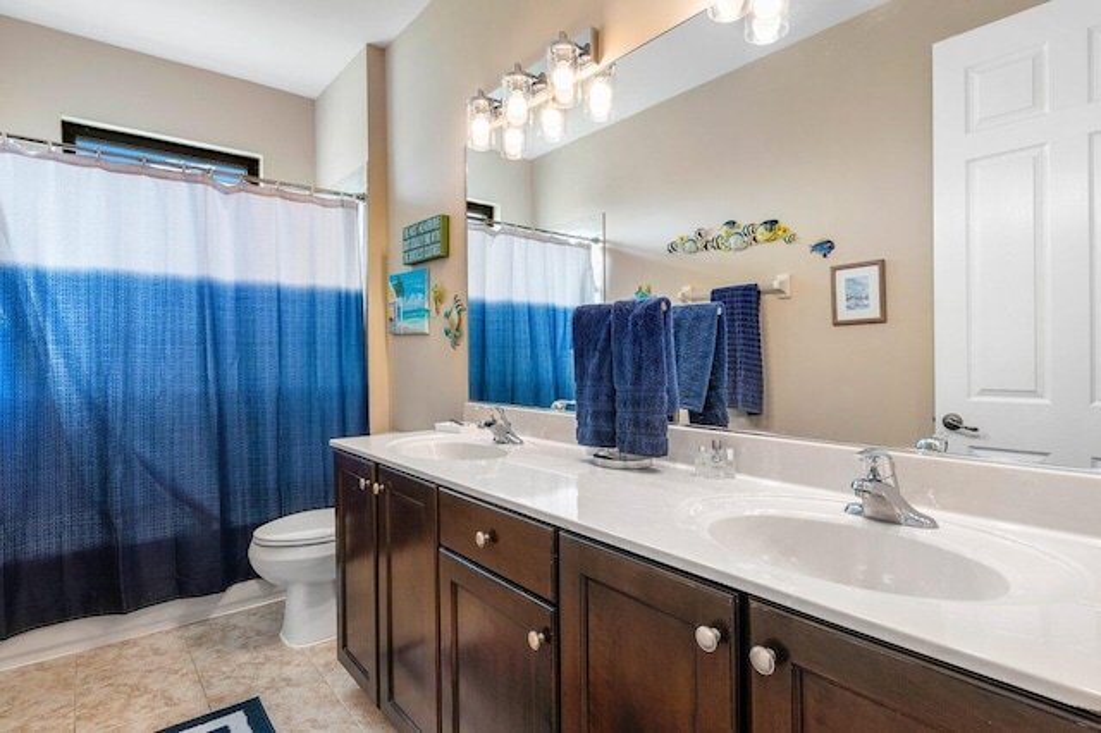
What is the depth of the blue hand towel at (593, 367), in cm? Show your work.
Edges: (592, 304), (594, 448)
Physical span ≈ 37.6 cm
Apparent span = √((594 - 592)² + (448 - 304)²) = 144 px
Focal length ≈ 570 px
Distance = focal length · physical span / apparent span = 570 · 37.6 / 144 = 148.8 cm
